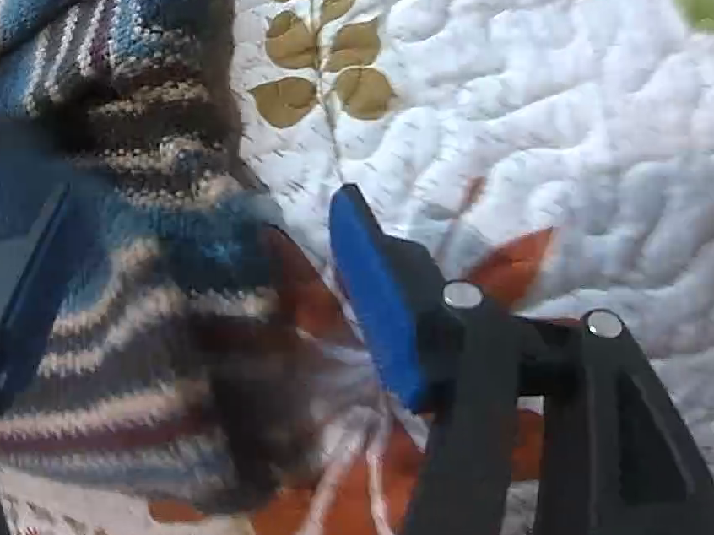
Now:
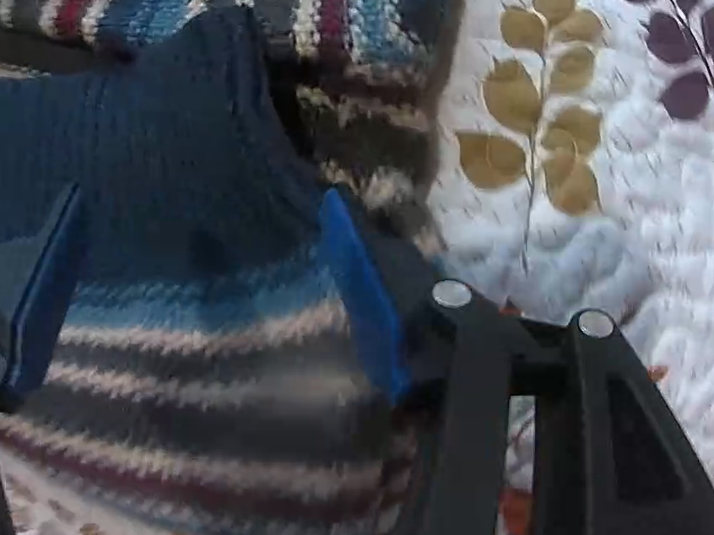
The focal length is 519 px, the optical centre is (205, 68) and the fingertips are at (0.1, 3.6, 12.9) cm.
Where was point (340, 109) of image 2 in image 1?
[135, 107]
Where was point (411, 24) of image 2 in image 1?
[154, 20]
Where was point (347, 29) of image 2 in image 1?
[106, 44]
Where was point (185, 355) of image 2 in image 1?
[77, 331]
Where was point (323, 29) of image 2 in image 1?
[93, 51]
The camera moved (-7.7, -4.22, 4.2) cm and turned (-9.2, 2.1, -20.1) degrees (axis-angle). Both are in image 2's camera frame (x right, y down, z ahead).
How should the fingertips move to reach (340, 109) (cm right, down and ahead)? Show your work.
Match in image 1: (135, 107)
Lens distortion: small
Without the rotation = (135, 107) rotated by (9.2, -2.1, 20.1) degrees = (121, -5)
Disparity in x = 121 − 340 = -219 px
Pixels from centre = 121 − 205 = -84 px
Depth = (focal length × move right − pixels from centre × move ahead) ÷ disparity = (519 × (-7.7) − (-84) × 4.2) ÷ (-219) = (-3996.3 − (-352.8)) ÷ (-219) = -3643.5 ÷ (-219) = 16.6 cm
Right of the camera ≈ 4.5 cm
Down from the camera ≈ 1.3 cm
From the fingertips = (right, down, depth) − fingertips = (4.5, 1.3, 16.6) − (0.1, 3.6, 12.9) = (4.4, -2.3, 3.7) cm
Between the fingers? no
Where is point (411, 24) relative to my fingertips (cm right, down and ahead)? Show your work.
Match in image 1: (154, 20)
Lens distortion: small
Without the rotation = (154, 20) rotated by (9.2, -2.1, 20.1) degrees = (168, -83)
Disparity in x = 168 − 411 = -243 px
Pixels from centre = 168 − 205 = -37 px
Depth = (focal length × move right − pixels from centre × move ahead) ÷ disparity = (519 × (-7.7) − (-37) × 4.2) ÷ (-243) = (-3996.3 − (-155.4)) ÷ (-243) = -3840.9 ÷ (-243) = 15.8 cm
Right of the camera ≈ 6.7 cm
Down from the camera ≈ -1.4 cm
From the fingertips = (right, down, depth) − fingertips = (6.7, -1.4, 15.8) − (0.1, 3.6, 12.9) = (6.6, -5.0, 2.9) cm
Between the fingers? no
